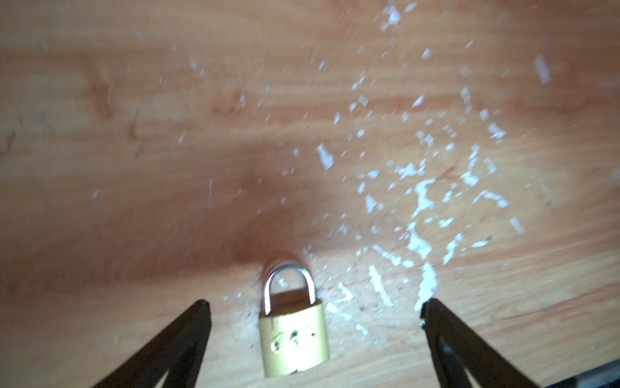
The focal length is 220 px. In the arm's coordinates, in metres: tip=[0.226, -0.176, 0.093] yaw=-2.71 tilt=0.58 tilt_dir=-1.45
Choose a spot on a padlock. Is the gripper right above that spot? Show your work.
Padlock: pixel (291, 324)
Where the gripper would land: (292, 264)
Error right in the picture ≈ -0.003 m
Error up in the picture ≈ -0.035 m
Picture right, in the arm's axes = (cos(yaw), sin(yaw)) = (cos(-2.71), sin(-2.71)) = (-0.908, -0.418)
Picture up, in the arm's axes = (-sin(yaw), cos(yaw)) = (0.418, -0.908)
Move = error right * picture right + error up * picture up = -0.003 * (-0.908, -0.418) + (-0.035) * (0.418, -0.908) = (-0.012, 0.033) m
New position = tip + move = (0.226, -0.176) + (-0.012, 0.033) = (0.214, -0.143) m
Distance to move = sqrt((-0.012)^2 + 0.033^2) = 0.035 m
Lined up (within 0.02 m)? 0.035 >= 0.02, so no
